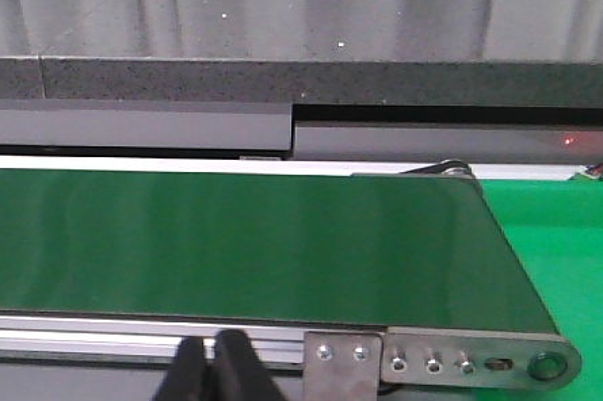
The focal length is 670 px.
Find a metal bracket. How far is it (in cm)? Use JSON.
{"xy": [342, 361], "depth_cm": 29.6}
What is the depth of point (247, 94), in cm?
57.8
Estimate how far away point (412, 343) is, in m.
0.287
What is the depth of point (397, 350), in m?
0.289
